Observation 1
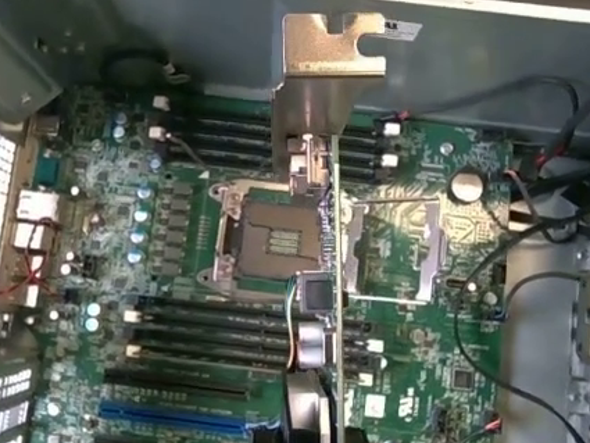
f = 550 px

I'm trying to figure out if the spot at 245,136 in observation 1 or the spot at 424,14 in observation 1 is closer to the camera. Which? the spot at 424,14 in observation 1
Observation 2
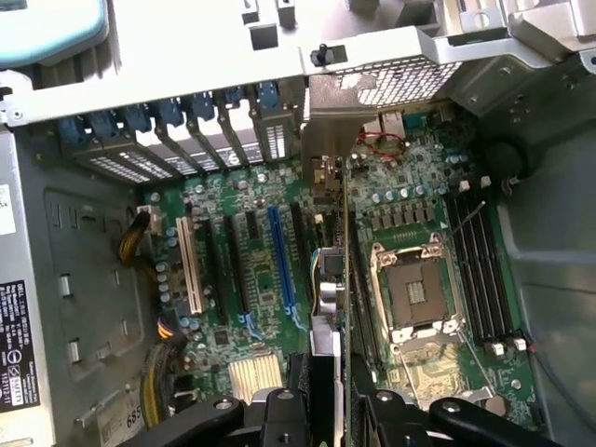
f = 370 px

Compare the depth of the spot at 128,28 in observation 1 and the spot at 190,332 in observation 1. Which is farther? the spot at 190,332 in observation 1
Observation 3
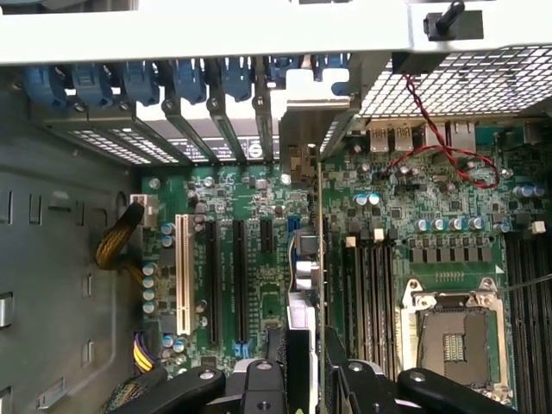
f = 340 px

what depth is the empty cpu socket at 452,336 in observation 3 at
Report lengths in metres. 0.250 m
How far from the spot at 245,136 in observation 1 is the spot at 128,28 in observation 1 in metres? 0.107 m
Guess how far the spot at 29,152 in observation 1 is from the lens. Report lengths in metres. 0.329 m
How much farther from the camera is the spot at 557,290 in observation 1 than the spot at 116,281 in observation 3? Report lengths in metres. 0.136 m
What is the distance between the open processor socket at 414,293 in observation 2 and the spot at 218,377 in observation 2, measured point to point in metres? 0.194 m
